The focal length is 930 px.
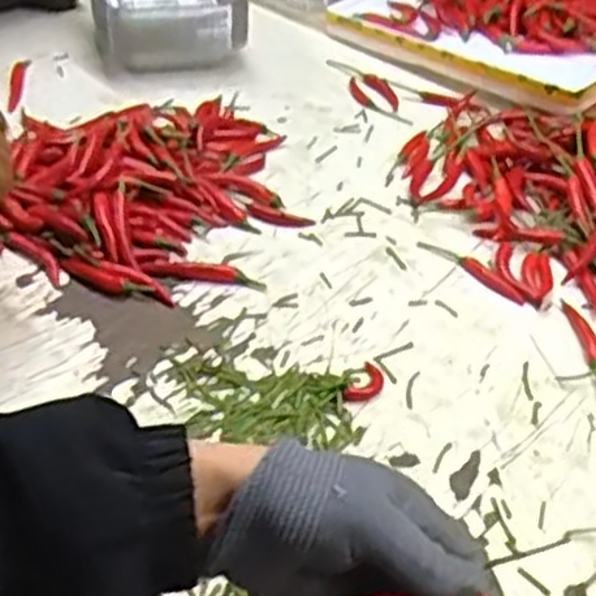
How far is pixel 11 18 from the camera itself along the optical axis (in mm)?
982

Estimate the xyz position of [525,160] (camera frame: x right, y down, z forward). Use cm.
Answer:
(19.8, -12.0, 81.1)

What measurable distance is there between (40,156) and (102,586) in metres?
0.469

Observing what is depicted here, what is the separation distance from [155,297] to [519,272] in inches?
10.85

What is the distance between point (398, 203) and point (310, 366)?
0.213 m

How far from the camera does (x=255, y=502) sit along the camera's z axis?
14.05 inches

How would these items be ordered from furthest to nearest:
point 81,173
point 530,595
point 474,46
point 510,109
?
point 474,46
point 510,109
point 81,173
point 530,595

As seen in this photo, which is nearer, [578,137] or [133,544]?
[133,544]

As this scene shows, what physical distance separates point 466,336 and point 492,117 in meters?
0.296

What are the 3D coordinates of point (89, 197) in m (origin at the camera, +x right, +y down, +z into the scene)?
(-0.154, -0.074, 0.709)

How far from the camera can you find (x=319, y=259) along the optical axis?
71.7 cm

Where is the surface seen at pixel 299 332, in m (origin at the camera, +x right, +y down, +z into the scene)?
(0.002, 0.024, 0.652)

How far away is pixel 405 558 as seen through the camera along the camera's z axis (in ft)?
1.184

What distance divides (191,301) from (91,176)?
0.133 m

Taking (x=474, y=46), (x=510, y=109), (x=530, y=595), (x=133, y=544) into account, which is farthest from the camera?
(x=474, y=46)

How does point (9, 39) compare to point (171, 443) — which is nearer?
point (171, 443)

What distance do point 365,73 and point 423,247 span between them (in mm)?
282

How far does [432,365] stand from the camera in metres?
0.632

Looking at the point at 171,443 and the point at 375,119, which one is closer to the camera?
the point at 171,443

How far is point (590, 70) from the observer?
92.7 centimetres

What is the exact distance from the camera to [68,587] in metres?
0.351

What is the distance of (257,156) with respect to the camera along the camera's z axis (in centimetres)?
81.3

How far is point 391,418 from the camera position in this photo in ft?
1.941
